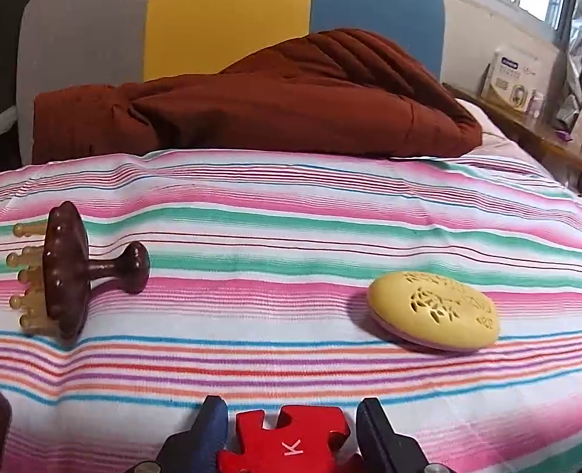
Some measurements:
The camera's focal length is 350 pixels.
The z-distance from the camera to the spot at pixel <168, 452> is 7.4 cm.
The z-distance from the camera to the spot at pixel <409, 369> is 14.3 cm.
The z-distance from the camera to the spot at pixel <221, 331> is 14.6 cm.
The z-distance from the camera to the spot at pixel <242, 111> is 30.2 cm.
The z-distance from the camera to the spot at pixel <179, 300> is 15.8 cm.
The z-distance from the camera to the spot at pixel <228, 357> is 13.5 cm.
